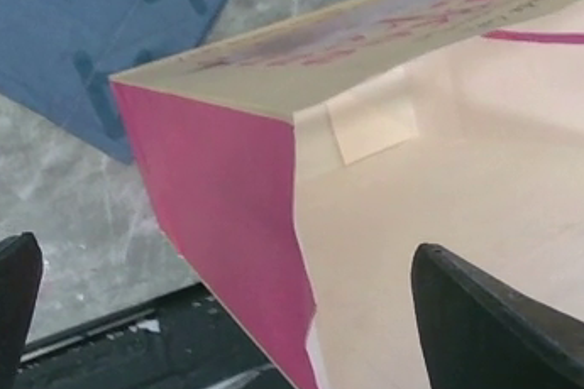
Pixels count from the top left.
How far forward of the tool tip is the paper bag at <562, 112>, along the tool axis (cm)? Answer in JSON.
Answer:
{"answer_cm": 16.6}
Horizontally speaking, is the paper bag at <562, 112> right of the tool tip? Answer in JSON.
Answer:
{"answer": true}
